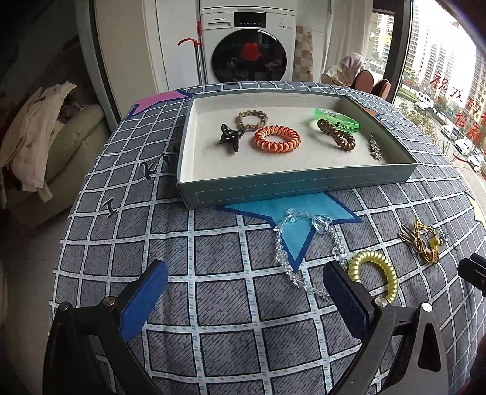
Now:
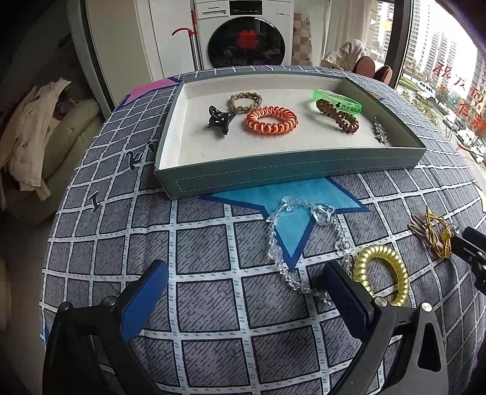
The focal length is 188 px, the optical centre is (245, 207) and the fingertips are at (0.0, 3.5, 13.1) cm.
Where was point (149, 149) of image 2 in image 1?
[163, 161]
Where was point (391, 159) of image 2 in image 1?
[384, 174]
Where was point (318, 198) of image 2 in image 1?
[318, 210]
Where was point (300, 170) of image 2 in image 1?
[303, 186]
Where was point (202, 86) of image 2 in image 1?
[211, 102]
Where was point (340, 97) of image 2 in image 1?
[340, 117]
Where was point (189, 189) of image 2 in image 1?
[206, 201]
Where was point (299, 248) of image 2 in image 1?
[301, 253]
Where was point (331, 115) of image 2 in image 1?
[331, 134]
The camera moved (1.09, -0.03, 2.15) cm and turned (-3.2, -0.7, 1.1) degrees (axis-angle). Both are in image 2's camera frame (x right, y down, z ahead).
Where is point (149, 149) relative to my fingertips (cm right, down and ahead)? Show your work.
In image 1: (163, 161)
Lens distortion: too large to triangulate
Depth by eye ~ 18.9 cm
Right of the camera ~ -11.1 cm
Down from the camera ~ -6.8 cm
From the fingertips = (right, down, depth) - fingertips = (-11.1, -6.8, 18.9) - (0.0, 3.5, 13.1) = (-11.1, -10.3, 5.8) cm
Would closing now pinch that exact spot? no
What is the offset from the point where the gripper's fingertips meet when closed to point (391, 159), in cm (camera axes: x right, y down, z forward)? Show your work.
In image 1: (384, 174)
Lens distortion: too large to triangulate
Depth by eye ~ 14.4 cm
Right of the camera ~ 15.0 cm
Down from the camera ~ -5.0 cm
From the fingertips = (right, down, depth) - fingertips = (15.0, -5.0, 14.4) - (0.0, 3.5, 13.1) = (15.0, -8.5, 1.3) cm
Would closing now pinch that exact spot? no
